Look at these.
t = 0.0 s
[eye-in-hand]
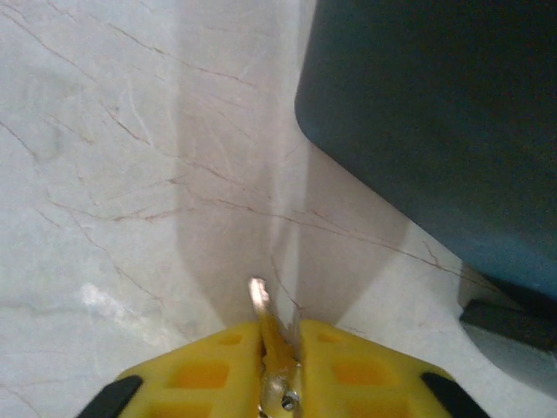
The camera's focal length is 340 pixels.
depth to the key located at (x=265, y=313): 9.4 cm.
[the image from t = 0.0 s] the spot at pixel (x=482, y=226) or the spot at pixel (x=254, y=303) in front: The spot at pixel (x=482, y=226).
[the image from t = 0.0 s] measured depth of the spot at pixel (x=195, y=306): 9.5 cm.
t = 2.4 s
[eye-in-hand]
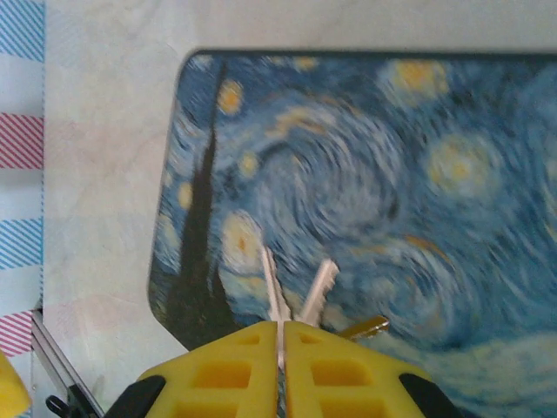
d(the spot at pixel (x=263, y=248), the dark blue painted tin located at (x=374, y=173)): 4.8 cm.
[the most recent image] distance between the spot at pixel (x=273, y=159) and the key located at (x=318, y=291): 4.6 cm.
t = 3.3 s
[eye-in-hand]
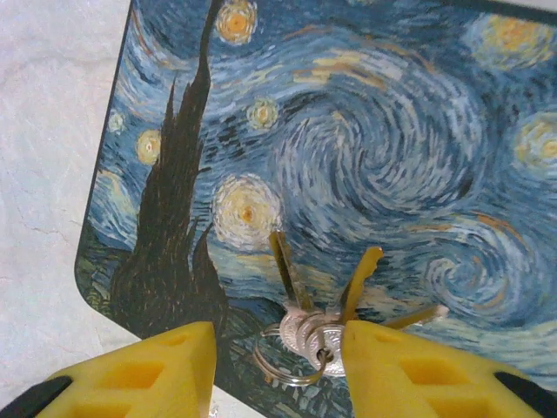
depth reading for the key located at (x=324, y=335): 9.4 cm.
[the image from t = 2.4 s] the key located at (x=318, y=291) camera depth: 10.5 cm.
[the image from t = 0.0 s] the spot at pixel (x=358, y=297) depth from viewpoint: 9.4 cm.
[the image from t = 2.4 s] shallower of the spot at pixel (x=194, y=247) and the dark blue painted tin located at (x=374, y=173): The dark blue painted tin located at (x=374, y=173).
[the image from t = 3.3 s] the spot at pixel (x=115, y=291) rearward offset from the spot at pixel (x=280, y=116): 2.9 cm.
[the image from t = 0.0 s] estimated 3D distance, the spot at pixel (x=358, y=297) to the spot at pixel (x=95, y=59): 9.8 cm.
